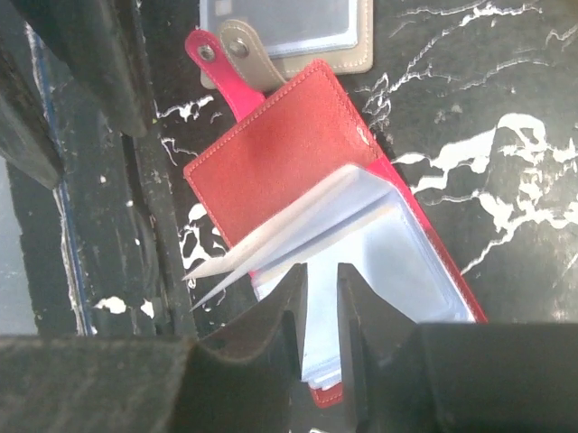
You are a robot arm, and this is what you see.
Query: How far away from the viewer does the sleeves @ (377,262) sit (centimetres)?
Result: about 18.8 centimetres
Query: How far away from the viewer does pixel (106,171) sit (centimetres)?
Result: about 29.0 centimetres
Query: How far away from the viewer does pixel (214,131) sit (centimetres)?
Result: about 24.4 centimetres
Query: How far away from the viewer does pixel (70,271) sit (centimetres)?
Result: about 30.5 centimetres
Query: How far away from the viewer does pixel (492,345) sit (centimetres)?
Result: about 3.1 centimetres
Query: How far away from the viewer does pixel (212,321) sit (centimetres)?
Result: about 25.3 centimetres
